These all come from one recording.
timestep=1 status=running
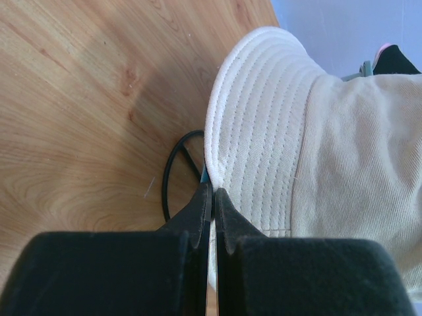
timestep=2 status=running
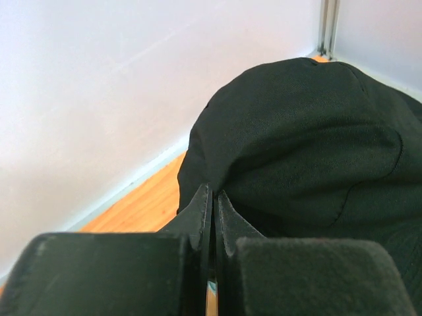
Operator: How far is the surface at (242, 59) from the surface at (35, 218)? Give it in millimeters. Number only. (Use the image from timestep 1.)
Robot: 164
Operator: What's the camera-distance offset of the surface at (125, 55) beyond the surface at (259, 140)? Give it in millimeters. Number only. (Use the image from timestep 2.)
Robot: 288
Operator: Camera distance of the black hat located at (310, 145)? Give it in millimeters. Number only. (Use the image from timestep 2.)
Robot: 145
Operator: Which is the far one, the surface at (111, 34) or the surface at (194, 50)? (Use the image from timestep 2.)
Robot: surface at (194, 50)
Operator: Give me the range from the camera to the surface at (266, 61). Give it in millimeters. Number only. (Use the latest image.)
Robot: 622
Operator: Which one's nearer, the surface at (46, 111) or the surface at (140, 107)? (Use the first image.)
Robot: surface at (46, 111)
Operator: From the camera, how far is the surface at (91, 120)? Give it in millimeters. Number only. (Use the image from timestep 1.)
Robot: 192
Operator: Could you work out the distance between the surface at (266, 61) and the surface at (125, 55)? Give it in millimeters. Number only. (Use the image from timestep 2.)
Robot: 343
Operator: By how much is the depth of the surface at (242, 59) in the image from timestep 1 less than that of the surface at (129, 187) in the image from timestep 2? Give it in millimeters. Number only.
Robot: 421
